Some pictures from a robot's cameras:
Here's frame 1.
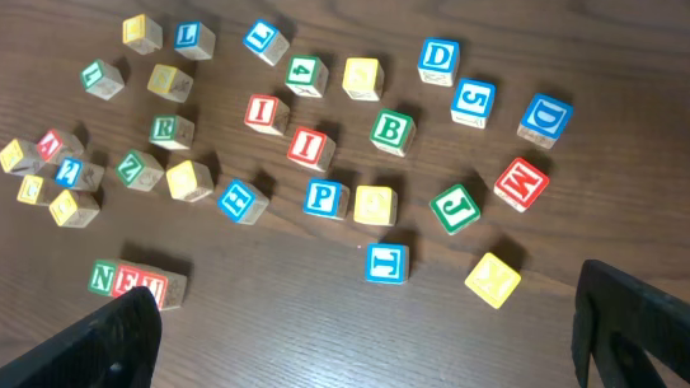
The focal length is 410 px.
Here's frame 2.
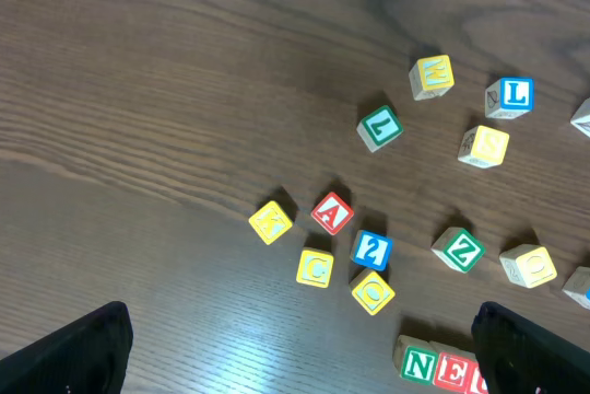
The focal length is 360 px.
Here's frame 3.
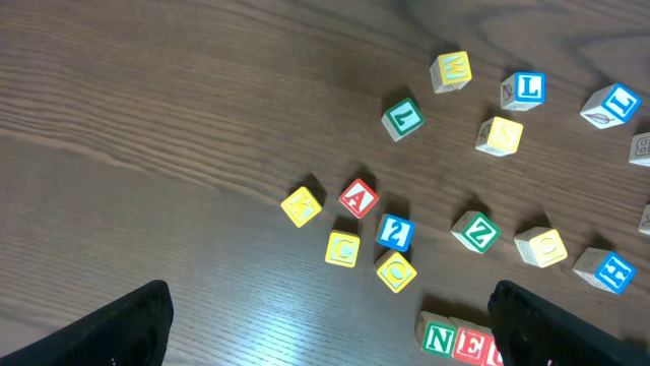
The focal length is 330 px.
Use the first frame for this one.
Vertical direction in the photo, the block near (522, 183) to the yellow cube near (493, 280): down.
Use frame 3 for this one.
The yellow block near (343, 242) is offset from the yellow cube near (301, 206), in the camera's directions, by 4.2 cm right, 3.5 cm down and 0.3 cm back.
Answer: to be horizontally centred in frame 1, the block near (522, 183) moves left.
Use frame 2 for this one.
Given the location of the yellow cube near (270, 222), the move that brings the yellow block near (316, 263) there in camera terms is 4.2 cm left, 3.7 cm up and 0.3 cm forward.
